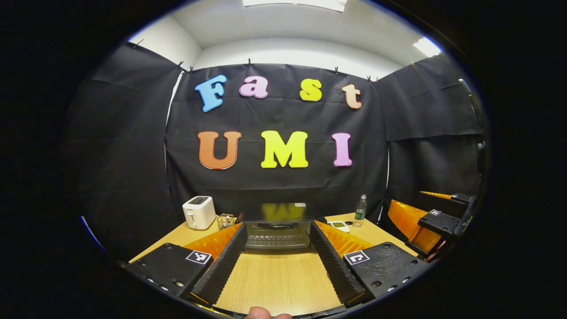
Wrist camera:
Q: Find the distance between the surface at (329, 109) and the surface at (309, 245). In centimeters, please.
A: around 101.0 cm
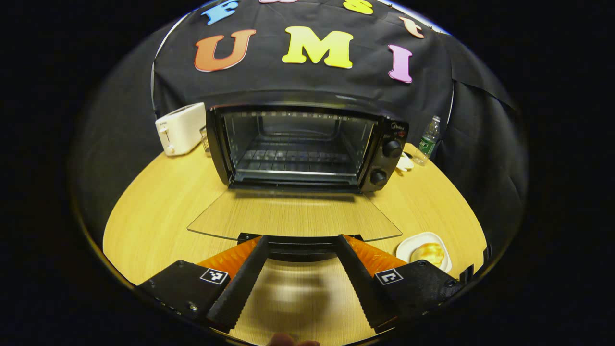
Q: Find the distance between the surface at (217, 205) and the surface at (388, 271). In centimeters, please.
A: around 29.5 cm
